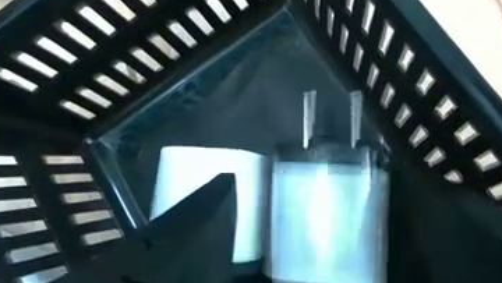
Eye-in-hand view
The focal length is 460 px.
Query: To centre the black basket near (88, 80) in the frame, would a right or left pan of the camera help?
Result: Left
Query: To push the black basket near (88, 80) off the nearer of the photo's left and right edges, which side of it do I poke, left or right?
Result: Right
